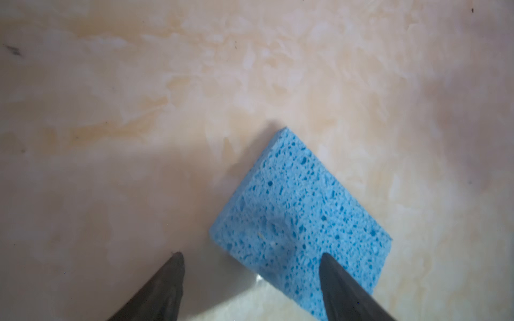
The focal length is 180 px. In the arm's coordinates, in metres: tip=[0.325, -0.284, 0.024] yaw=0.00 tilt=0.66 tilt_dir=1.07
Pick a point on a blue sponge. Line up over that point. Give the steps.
Blue sponge: pixel (290, 216)
Going straight down, the gripper lands at: (247, 261)
Error right in the image ≈ 0.027 m
Error up in the image ≈ 0.021 m
Image right, in the arm's axes = (cos(yaw), sin(yaw)) = (cos(0.00), sin(0.00)) = (1.000, 0.000)
Image up, in the arm's axes = (-sin(yaw), cos(yaw)) = (0.000, 1.000)
Move = error right × image right + error up × image up = 0.027 × (1.000, 0.000) + 0.021 × (0.000, 1.000) = (0.027, 0.021) m
Target = tip + move = (0.325, -0.284) + (0.027, 0.021) = (0.352, -0.263) m
Distance to move = √(0.027² + 0.021²) = 0.034 m
Lined up already (within 0.02 m)? 0.034 ≥ 0.02, so no
